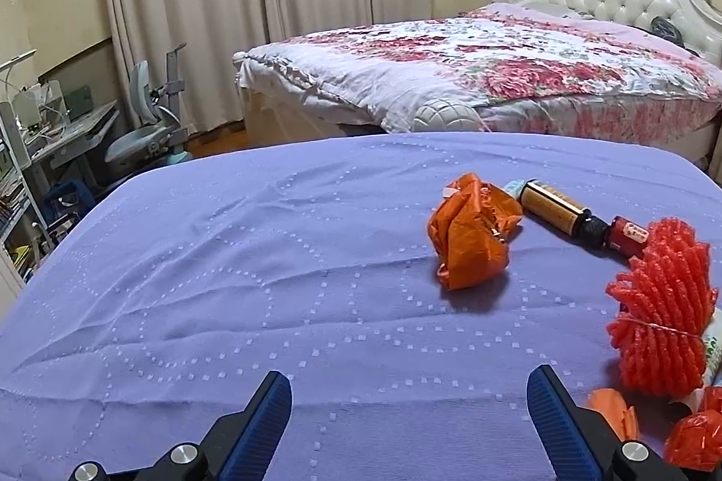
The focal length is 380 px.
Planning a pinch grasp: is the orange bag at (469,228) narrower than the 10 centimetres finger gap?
yes
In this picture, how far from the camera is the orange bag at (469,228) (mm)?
203
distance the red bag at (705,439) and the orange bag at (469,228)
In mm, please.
158
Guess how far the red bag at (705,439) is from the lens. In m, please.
0.104
